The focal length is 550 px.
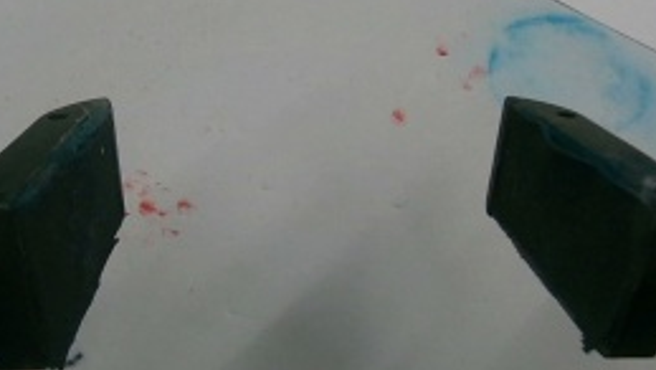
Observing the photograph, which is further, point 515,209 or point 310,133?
point 310,133

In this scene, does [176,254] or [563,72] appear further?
[563,72]

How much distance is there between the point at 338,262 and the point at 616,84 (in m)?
0.100

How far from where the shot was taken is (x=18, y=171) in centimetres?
7.7

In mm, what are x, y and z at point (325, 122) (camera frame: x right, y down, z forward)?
(-1, -19, 164)

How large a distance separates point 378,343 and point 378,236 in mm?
27

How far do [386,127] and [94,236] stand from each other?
93 mm

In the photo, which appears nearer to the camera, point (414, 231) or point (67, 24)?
point (414, 231)

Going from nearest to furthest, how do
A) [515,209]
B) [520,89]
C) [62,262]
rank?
[62,262], [515,209], [520,89]

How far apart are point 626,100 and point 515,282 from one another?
6.9cm

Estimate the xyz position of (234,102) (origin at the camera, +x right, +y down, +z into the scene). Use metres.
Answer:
(-0.029, -0.026, 0.169)

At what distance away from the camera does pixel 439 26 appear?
183 mm

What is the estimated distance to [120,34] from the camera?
0.185 metres

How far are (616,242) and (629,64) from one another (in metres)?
0.114

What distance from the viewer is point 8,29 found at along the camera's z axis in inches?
7.40

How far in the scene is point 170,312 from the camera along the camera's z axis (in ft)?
0.444

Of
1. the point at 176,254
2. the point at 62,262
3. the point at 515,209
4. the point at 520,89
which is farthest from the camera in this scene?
the point at 520,89

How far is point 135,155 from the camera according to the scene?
0.159 m

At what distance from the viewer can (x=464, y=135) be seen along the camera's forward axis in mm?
162

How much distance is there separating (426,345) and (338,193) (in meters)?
0.045

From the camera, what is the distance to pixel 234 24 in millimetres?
186

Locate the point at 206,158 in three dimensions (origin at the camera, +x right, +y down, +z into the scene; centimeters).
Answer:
(-3.6, -0.8, 15.9)

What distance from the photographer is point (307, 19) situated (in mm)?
187
